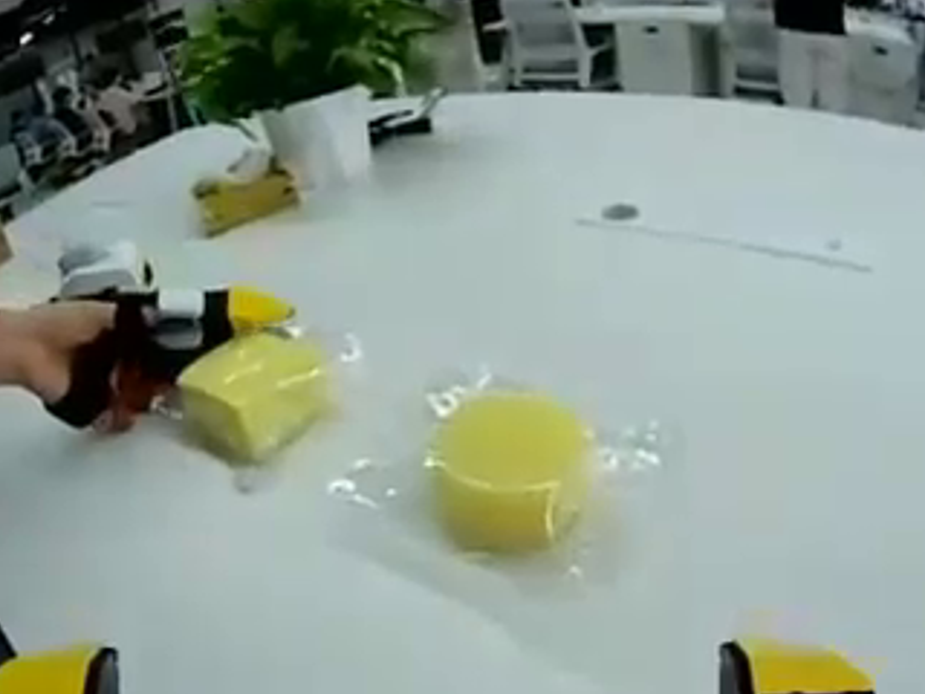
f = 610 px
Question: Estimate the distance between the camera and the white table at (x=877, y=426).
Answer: roughly 27.6 cm

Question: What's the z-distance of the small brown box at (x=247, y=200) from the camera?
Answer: roughly 74.0 cm

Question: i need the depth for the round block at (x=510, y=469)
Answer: roughly 26.9 cm

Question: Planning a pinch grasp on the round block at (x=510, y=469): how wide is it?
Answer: roughly 7.6 cm

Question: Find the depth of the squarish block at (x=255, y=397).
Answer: roughly 35.3 cm

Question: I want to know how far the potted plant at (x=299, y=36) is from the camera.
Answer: roughly 65.5 cm

